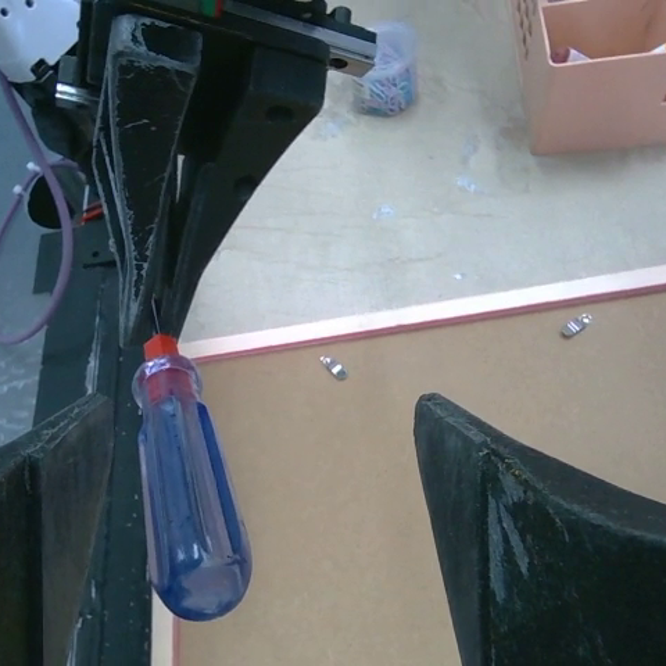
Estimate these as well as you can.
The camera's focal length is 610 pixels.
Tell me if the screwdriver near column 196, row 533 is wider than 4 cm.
Nope
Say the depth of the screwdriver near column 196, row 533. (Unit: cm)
Approximately 11.4 cm
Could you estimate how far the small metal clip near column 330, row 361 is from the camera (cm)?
Approximately 43.4 cm
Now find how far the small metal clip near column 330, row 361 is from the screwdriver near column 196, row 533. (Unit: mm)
Approximately 326 mm
